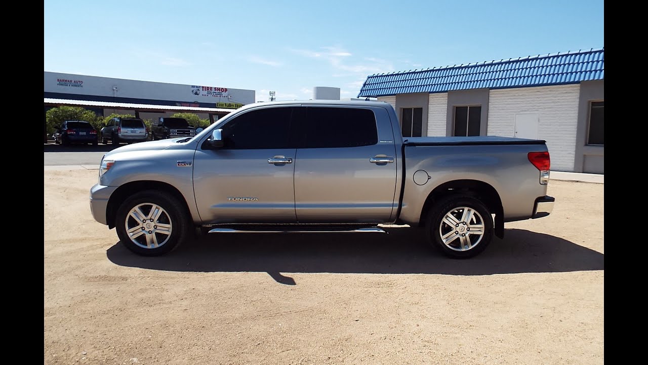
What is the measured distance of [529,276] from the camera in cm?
535

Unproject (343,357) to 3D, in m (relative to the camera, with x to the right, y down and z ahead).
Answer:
(0.14, 1.24, 3.38)

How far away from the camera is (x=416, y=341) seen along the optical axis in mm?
3615

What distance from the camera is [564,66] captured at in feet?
56.4

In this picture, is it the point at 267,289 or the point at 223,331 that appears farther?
the point at 267,289

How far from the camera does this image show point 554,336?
372 centimetres

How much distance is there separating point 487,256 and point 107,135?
3157 centimetres

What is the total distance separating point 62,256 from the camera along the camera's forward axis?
19.7 ft

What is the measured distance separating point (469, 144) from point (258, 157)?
8.80ft

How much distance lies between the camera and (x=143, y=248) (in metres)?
5.95

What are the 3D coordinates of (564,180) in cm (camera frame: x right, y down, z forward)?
(762, -6, 1504)

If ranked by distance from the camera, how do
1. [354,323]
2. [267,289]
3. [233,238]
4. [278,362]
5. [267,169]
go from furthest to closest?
[233,238] > [267,169] > [267,289] > [354,323] > [278,362]

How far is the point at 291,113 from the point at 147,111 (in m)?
34.3

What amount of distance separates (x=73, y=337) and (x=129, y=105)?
38536 mm

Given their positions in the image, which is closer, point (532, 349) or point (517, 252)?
point (532, 349)

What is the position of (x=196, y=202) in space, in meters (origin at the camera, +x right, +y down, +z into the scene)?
(-1.59, 0.25, 5.91)

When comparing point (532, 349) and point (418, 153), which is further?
point (418, 153)

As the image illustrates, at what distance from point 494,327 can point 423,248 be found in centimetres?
266

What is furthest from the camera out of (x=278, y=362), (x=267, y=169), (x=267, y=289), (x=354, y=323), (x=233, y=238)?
(x=233, y=238)

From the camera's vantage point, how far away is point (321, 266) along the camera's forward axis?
18.4 ft

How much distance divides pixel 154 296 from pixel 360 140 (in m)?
3.03

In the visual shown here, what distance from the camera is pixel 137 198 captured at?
5.85 metres

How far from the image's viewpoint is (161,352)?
3.45 m
